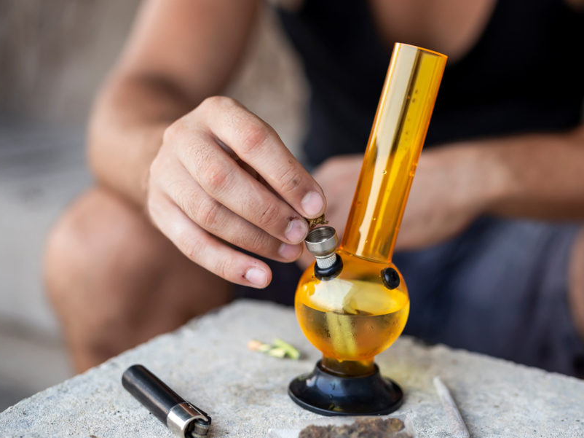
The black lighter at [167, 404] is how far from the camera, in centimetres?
Its depth is about 53.7cm.

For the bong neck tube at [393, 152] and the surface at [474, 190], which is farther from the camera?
It's the surface at [474, 190].

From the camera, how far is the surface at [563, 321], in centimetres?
The surface at [563, 321] sits about 80.1cm away.

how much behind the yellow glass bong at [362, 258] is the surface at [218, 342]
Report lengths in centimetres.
Roughly 8.7cm.

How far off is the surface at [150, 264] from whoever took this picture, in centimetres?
Roughly 77.9cm from the viewpoint.

